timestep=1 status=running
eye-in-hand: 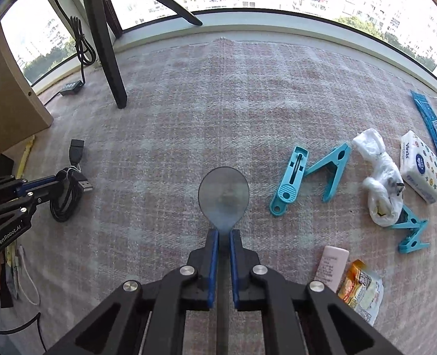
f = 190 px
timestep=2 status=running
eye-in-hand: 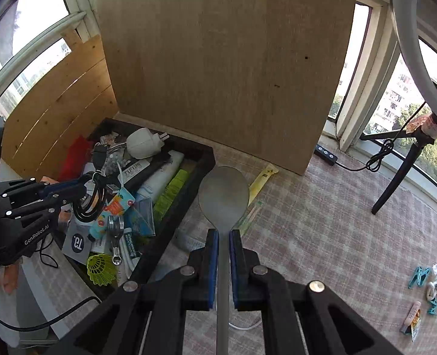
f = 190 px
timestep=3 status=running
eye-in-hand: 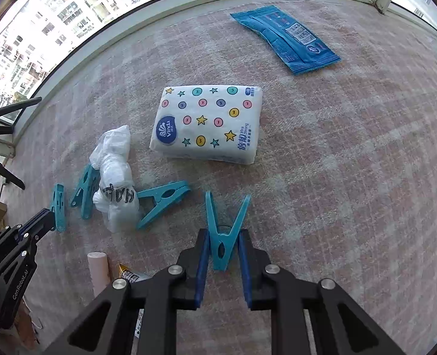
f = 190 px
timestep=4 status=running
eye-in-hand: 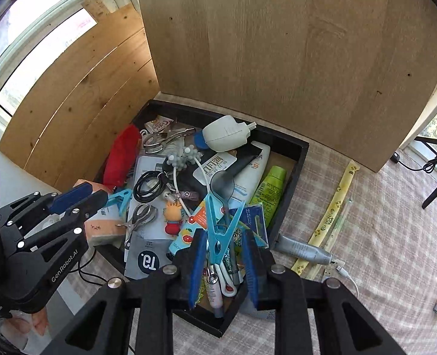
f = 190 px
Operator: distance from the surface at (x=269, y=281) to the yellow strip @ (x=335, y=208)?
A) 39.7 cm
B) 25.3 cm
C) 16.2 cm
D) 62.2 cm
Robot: B) 25.3 cm
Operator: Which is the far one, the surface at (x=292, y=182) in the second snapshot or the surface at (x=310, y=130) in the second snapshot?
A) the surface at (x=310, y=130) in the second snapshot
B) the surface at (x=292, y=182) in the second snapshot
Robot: B) the surface at (x=292, y=182) in the second snapshot
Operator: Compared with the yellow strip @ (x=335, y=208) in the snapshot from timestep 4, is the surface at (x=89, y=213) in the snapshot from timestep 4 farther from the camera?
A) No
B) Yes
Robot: A) No
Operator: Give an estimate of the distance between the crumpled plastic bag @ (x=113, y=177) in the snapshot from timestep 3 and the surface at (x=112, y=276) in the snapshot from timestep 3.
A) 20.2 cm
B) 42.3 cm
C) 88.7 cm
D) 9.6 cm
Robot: D) 9.6 cm
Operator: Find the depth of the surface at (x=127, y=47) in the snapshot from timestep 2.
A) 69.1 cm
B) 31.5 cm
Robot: B) 31.5 cm
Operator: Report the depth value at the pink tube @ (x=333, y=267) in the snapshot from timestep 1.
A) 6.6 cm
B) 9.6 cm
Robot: B) 9.6 cm
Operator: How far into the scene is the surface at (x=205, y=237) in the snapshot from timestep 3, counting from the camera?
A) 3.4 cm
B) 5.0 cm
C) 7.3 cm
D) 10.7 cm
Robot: D) 10.7 cm
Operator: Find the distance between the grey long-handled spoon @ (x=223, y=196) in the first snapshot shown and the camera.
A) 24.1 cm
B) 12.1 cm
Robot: B) 12.1 cm
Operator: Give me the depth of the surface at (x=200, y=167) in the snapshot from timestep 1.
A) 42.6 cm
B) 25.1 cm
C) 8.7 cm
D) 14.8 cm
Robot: D) 14.8 cm
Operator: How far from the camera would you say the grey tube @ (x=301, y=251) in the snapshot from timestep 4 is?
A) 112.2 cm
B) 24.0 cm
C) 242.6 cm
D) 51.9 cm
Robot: B) 24.0 cm
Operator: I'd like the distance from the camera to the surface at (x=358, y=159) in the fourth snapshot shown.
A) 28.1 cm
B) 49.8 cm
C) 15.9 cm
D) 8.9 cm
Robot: A) 28.1 cm
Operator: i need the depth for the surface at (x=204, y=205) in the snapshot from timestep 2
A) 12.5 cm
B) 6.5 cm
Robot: A) 12.5 cm
